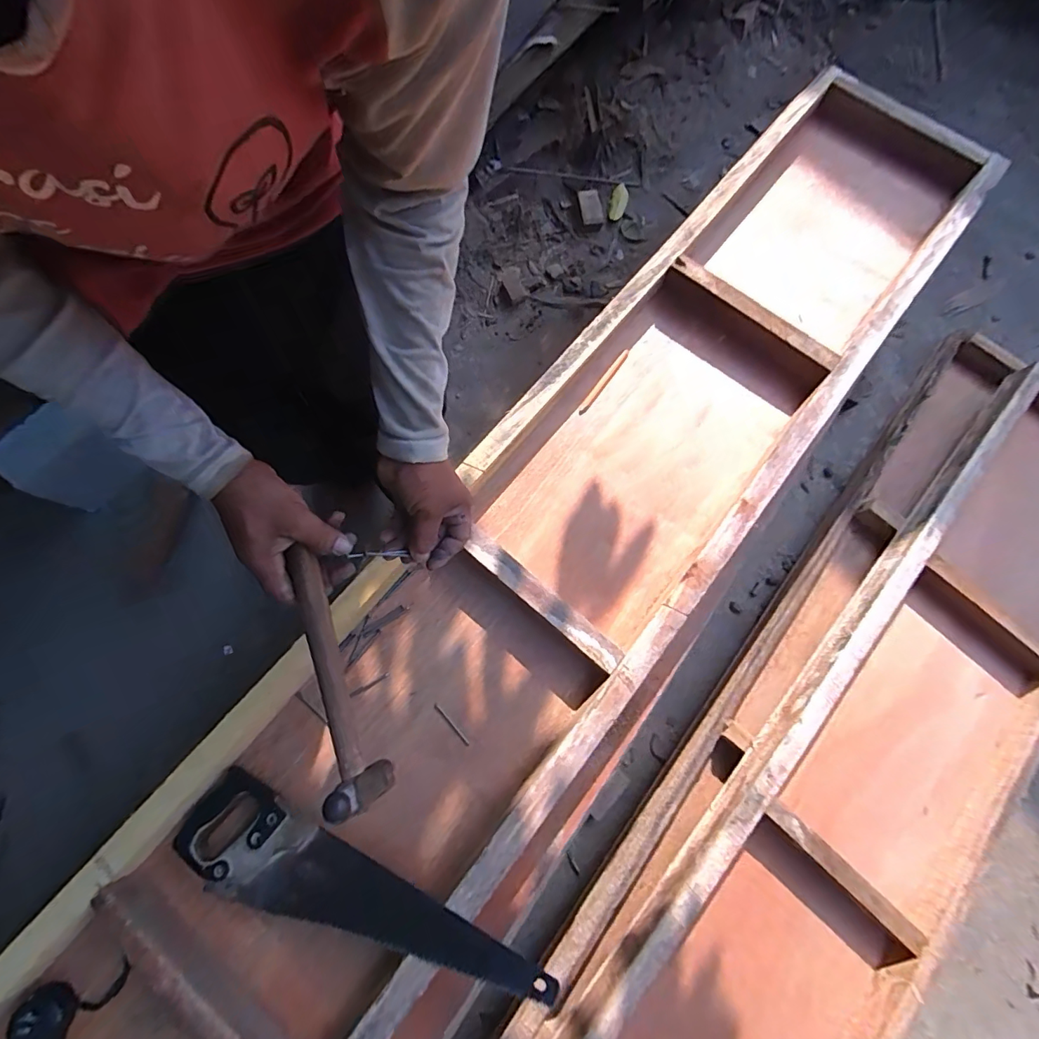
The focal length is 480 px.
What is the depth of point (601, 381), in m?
0.841
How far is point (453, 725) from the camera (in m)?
0.682
